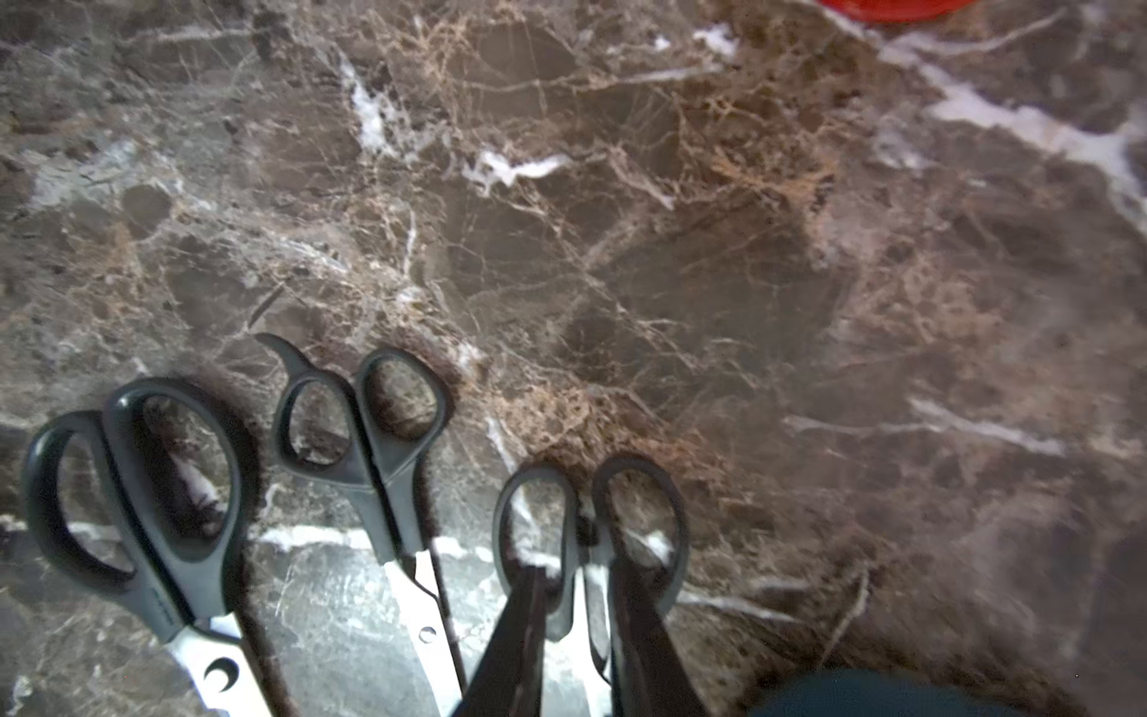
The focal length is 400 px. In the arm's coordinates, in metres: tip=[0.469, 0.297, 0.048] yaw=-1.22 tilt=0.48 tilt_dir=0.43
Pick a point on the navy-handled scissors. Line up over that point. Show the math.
Navy-handled scissors: at (177, 588)
Going straight down, the gripper lands at: (589, 534)
Gap right in the picture ≈ -0.131 m
Gap up in the picture ≈ -0.017 m
Picture right, in the arm's axes = (cos(yaw), sin(yaw)) = (cos(-1.22), sin(-1.22)) = (0.344, -0.939)
Picture up, in the arm's axes = (-sin(yaw), cos(yaw)) = (0.939, 0.344)
Move = gap right × picture right + gap up × picture up = -0.131 × (0.344, -0.939) + (-0.017) × (0.939, 0.344) = (-0.061, 0.117) m
New position = tip + move = (0.469, 0.297) + (-0.061, 0.117) = (0.408, 0.414) m
Distance to move = √((-0.061)² + 0.117²) = 0.132 m
Lined up before the move (within 0.02 m)? 0.132 ≥ 0.02, so no
